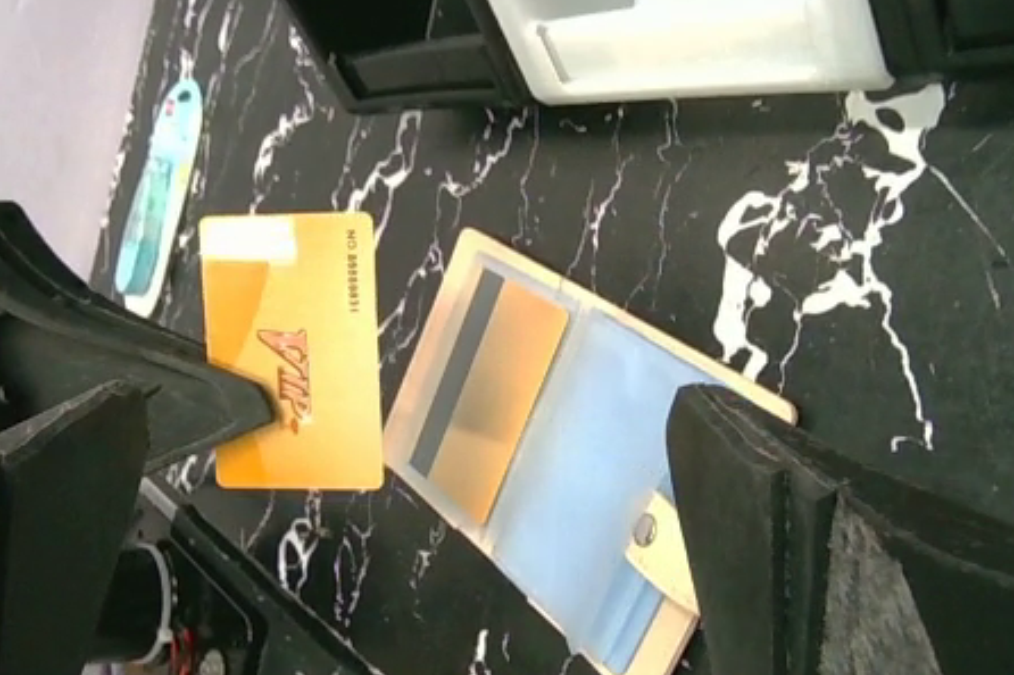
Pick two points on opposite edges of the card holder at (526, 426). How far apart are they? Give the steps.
Real size ≈ 10.0 cm
Opposite edges: (503, 570), (638, 323)
Apparent size = √((638 − 503)² + (570 − 323)²) = 281 px
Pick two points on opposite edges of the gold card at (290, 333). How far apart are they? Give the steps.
Real size ≈ 8.3 cm
Opposite edges: (286, 216), (297, 486)
Apparent size = √((297 − 286)² + (486 − 216)²) = 270 px
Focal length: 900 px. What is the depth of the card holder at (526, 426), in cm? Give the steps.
Depth = focal length × real size / apparent size = 900 × 10.0 / 281 = 32.0 cm
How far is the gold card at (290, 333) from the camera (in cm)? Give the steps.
Depth = focal length × real size / apparent size = 900 × 8.3 / 270 = 27.7 cm
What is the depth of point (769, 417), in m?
0.12
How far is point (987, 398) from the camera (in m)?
0.21
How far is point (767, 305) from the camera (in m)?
0.26
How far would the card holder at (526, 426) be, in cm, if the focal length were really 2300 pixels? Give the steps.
Depth = focal length × real size / apparent size = 2300 × 10.0 / 281 = 81.9 cm
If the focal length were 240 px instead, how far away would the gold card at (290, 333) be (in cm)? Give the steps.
Depth = focal length × real size / apparent size = 240 × 8.3 / 270 = 7.4 cm
